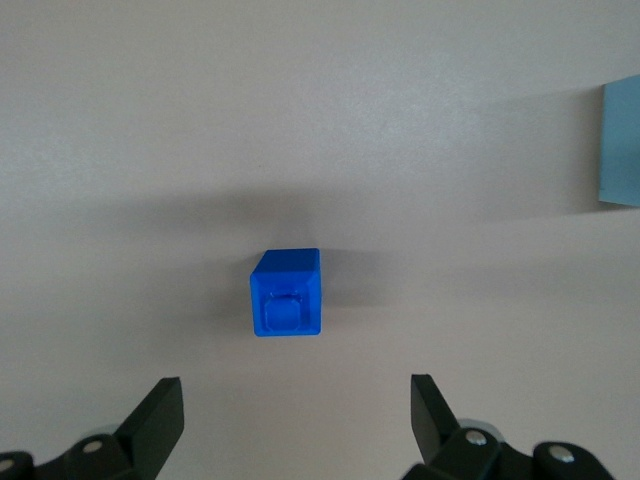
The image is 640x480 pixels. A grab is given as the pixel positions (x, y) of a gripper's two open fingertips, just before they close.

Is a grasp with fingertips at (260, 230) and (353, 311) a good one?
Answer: No

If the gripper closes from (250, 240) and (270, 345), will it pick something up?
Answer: Yes

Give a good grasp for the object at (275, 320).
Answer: [[242, 294], [335, 292]]

